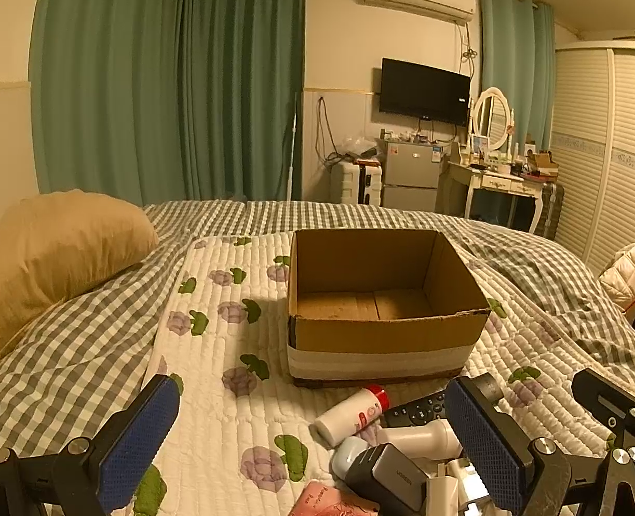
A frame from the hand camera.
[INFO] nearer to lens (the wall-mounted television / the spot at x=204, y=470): The spot at x=204, y=470.
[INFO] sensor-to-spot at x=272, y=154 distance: 2353 millimeters.
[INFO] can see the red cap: Yep.
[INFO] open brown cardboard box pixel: x=379, y=305
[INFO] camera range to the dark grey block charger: 207 millimeters.
